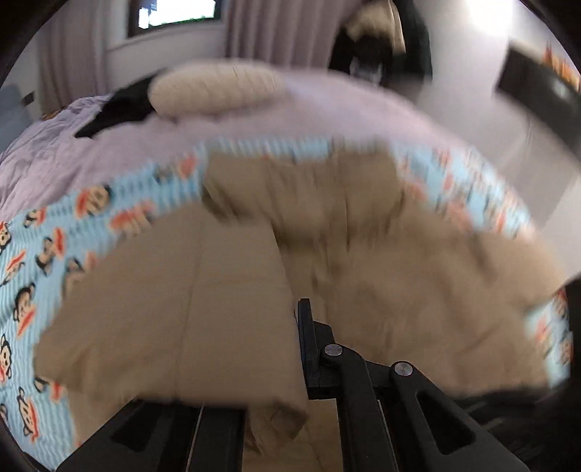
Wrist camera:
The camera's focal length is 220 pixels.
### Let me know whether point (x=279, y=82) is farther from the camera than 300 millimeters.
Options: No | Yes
Yes

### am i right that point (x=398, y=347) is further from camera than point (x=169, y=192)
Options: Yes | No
No

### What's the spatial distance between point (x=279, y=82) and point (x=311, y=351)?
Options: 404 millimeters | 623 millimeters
623 millimeters

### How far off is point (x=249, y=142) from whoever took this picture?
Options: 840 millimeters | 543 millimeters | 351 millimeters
351 millimeters

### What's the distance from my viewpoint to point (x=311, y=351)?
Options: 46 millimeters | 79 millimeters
79 millimeters

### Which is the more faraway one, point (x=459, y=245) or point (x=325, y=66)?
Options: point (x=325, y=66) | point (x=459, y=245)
point (x=325, y=66)

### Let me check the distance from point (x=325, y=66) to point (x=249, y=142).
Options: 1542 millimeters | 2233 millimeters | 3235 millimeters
1542 millimeters

